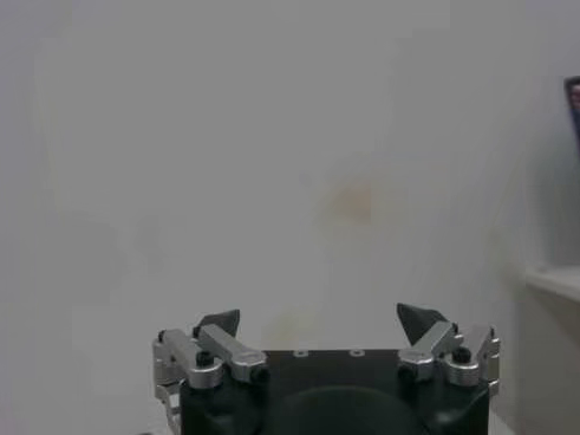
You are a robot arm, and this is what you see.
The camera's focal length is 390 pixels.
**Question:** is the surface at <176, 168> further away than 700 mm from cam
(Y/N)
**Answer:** N

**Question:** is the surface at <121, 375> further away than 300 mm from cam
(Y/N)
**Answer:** Y

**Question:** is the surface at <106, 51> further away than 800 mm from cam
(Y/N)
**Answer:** N

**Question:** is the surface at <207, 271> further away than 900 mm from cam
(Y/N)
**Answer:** N

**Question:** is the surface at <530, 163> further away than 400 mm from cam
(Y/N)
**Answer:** Y

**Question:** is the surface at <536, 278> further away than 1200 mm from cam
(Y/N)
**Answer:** N

